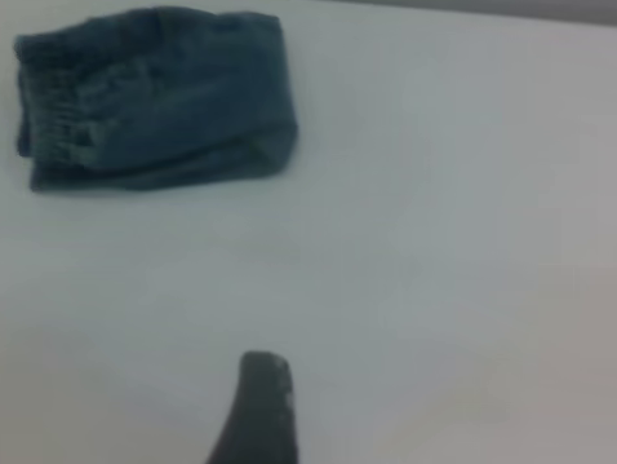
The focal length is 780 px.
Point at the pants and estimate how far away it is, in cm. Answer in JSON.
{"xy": [158, 96], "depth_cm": 72.7}
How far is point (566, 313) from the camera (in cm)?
58.7
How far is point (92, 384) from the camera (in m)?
0.61
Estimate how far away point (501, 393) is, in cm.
55.9
